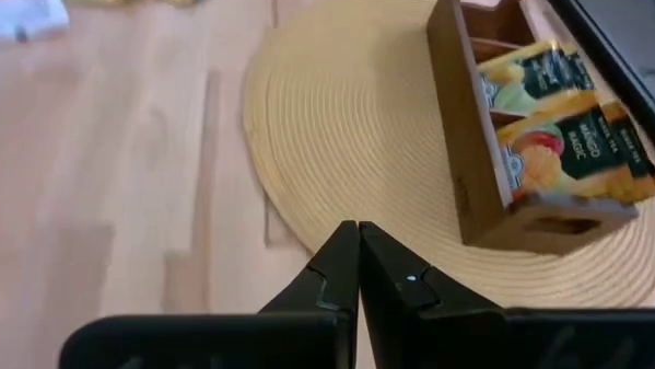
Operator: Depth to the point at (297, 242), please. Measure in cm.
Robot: Its depth is about 22.3 cm.
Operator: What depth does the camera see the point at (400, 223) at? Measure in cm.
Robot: I'd say 23.7 cm.
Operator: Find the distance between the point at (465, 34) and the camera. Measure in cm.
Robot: Roughly 28.5 cm from the viewpoint.
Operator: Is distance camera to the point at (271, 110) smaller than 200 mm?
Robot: no
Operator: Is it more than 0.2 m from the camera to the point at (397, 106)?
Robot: yes
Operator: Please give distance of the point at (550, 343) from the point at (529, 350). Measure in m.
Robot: Approximately 0.002 m.
